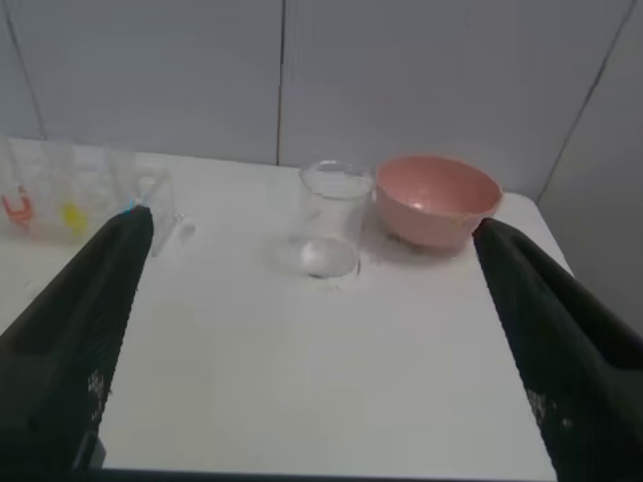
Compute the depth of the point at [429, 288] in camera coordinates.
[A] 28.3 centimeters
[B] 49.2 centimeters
B
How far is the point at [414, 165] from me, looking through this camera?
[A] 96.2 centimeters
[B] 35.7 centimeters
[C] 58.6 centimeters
C
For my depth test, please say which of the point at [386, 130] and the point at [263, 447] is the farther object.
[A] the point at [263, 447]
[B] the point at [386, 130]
B
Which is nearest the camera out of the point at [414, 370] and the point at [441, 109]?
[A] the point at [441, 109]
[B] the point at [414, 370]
B
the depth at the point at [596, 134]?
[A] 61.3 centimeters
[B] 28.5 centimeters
A
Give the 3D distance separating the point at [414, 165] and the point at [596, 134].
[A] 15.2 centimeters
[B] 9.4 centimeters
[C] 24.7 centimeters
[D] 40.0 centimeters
C
